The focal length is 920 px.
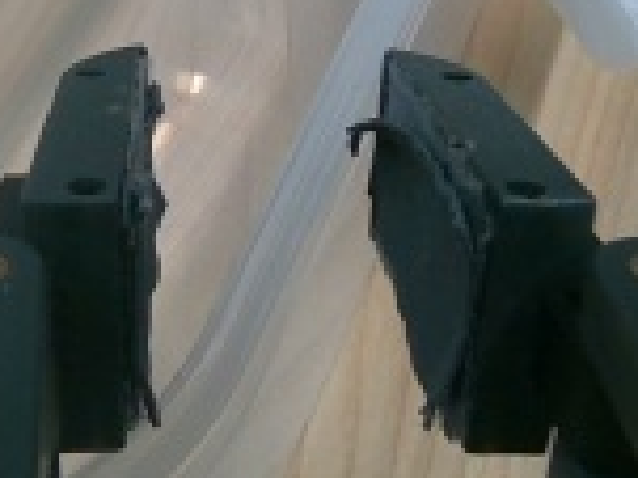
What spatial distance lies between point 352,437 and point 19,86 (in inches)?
4.81

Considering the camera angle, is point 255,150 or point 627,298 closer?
point 627,298

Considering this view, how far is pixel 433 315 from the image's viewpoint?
9.1 centimetres

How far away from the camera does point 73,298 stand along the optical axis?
0.081 m

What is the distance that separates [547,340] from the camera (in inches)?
3.36

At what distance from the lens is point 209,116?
0.225m

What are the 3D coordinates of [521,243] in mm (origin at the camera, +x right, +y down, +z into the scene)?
(17, 0, 81)

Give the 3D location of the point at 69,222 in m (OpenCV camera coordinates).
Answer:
(-0.022, -0.001, 0.079)

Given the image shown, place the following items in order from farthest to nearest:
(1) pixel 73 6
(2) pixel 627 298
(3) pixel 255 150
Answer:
(1) pixel 73 6 > (3) pixel 255 150 > (2) pixel 627 298

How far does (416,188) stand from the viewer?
0.096 m

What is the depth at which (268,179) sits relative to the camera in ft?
0.711

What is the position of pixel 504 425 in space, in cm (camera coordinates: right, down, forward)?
(1.6, 1.7, 8.8)

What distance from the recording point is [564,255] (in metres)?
0.082

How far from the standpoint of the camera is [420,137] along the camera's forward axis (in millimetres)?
96

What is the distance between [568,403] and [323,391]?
0.366ft

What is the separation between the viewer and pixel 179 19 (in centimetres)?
24.1

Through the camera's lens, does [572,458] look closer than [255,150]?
Yes

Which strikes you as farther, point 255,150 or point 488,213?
point 255,150

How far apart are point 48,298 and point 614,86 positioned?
18.8cm

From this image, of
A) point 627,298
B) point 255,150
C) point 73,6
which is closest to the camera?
point 627,298

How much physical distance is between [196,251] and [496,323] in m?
0.130

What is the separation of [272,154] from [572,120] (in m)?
0.072

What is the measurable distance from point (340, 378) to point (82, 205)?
0.121 metres
